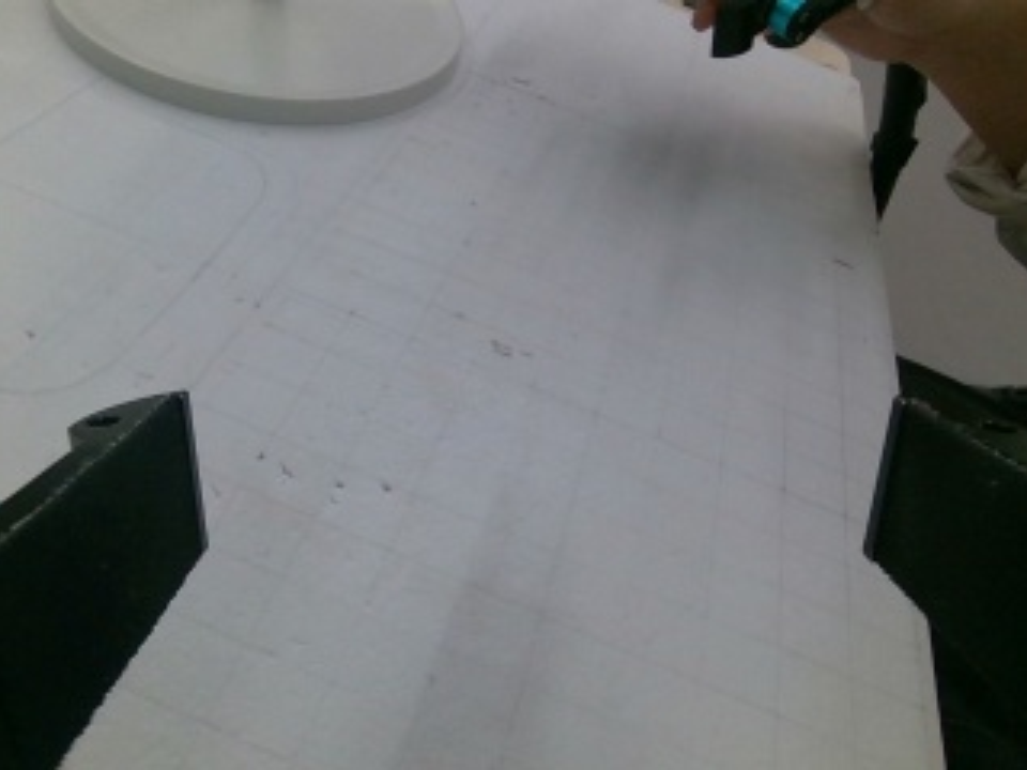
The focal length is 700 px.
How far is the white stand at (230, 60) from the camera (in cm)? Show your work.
Actual span ≈ 17.2 cm
Opposite edges: (88, 60), (454, 60)
Span in pixels = 454 − 88 = 366 px
Distance = focal length × actual span ÷ span in pixels = 700 × 17.2 ÷ 366 = 32.9 cm
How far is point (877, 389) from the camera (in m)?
0.30
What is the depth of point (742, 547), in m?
0.23
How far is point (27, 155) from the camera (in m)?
0.27
